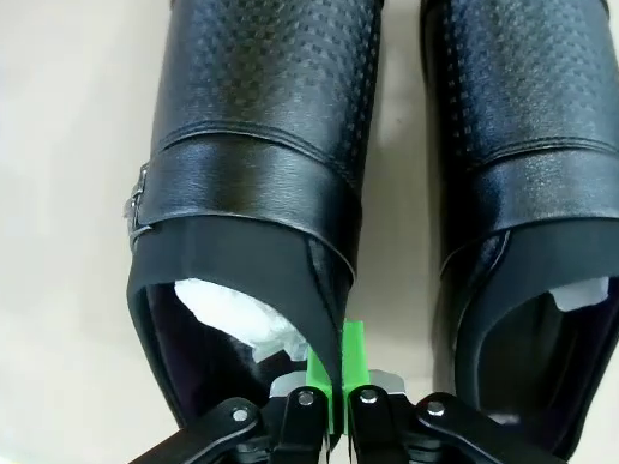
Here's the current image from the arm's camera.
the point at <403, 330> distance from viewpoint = 0.226 meters
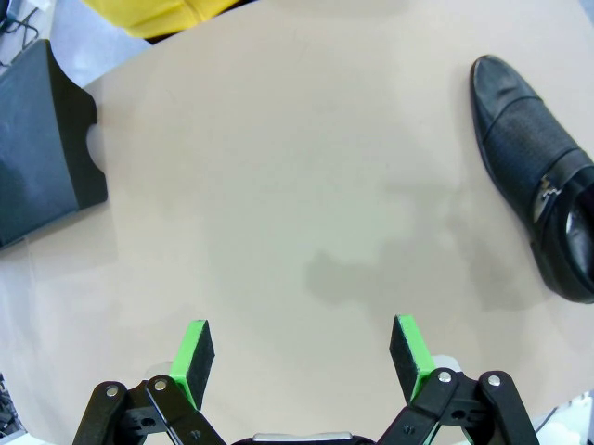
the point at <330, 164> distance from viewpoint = 0.346 meters
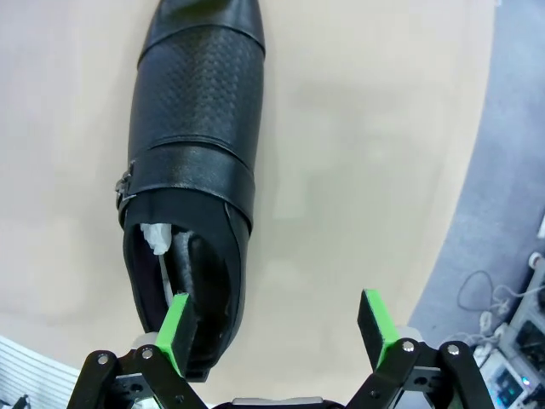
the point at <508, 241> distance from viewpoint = 1.274 meters
